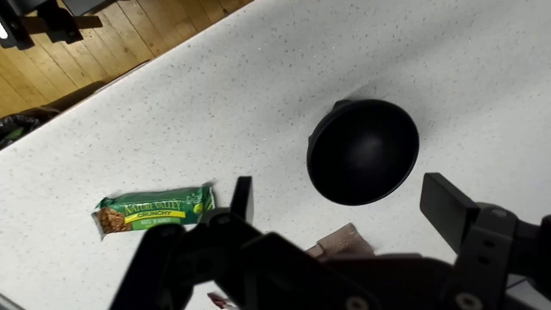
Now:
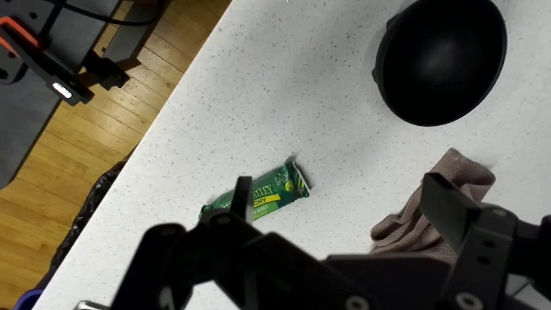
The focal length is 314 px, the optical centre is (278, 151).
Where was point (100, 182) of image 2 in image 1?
[4, 121]
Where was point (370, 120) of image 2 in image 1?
[293, 176]
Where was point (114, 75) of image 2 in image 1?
[65, 31]
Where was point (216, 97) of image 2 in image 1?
[160, 103]
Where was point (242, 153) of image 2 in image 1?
[166, 162]
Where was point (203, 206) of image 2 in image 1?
[105, 198]
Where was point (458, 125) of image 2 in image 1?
[362, 206]
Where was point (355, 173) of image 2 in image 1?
[263, 216]
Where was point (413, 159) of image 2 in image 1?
[317, 222]
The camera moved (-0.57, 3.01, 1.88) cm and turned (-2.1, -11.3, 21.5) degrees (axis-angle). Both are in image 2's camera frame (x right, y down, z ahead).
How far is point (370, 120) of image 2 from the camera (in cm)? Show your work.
Match in image 1: (293, 176)
Lens distortion: small
Without the rotation = (293, 176) rotated by (2.1, 11.3, -21.5) degrees = (361, 146)
Shift in y = 146 - 120 = 26 px
Pixels from centre = 146 - 151 = -5 px
Depth = (focal length * move down - pixels from centre * move ahead) / shift = (314 * 3.01 - (-5) * 1.88) / 26 = (945.14 - (-9.4)) / 26 = 954.54 / 26 = 36.7 cm
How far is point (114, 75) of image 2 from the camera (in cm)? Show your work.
Match in image 1: (65, 31)
Lens distortion: small
Without the rotation = (65, 31) rotated by (2.1, 11.3, -21.5) degrees = (116, 99)
Shift in y = 99 - 75 = 24 px
Pixels from centre = 99 - 151 = -52 px
Depth = (focal length * move down - pixels from centre * move ahead) / shift = (314 * 3.01 - (-52) * 1.88) / 24 = (945.14 - (-97.76)) / 24 = 1042.9 / 24 = 43.5 cm
